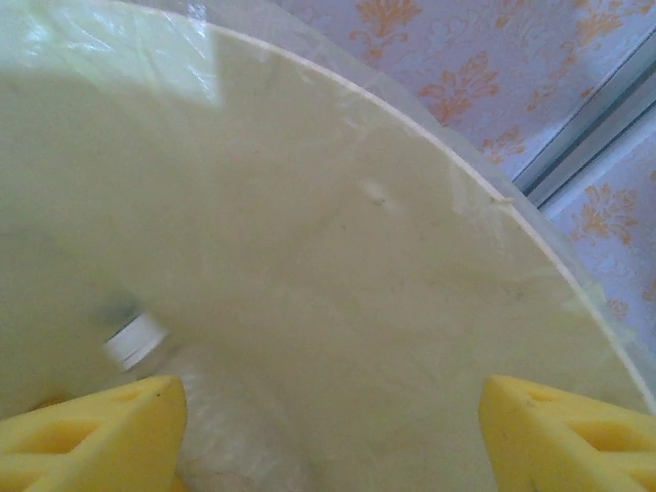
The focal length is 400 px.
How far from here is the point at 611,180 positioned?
329 millimetres

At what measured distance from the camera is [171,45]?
0.387ft

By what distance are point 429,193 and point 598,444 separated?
0.237 ft

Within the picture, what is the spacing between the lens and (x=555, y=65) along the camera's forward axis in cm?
26.7

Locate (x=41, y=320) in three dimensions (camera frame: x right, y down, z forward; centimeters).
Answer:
(-15.2, 4.1, 20.7)

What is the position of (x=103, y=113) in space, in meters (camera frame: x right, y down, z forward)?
(-0.077, -0.043, 0.133)

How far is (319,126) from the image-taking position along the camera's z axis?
0.128 meters

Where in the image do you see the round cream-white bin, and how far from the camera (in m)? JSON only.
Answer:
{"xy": [410, 123], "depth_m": 0.112}

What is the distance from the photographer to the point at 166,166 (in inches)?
6.05

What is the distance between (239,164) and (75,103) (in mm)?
56

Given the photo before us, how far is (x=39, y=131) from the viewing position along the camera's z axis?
136 millimetres

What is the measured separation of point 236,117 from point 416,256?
0.077 m

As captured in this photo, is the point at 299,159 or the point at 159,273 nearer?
the point at 299,159

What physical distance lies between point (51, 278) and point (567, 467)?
22.3 cm

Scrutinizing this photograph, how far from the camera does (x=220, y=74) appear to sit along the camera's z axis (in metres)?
0.124

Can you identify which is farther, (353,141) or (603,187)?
(603,187)

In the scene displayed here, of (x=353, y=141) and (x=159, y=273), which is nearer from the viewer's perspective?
(x=353, y=141)

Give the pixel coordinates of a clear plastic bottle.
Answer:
(220, 442)

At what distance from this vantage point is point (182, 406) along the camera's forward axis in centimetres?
9.2
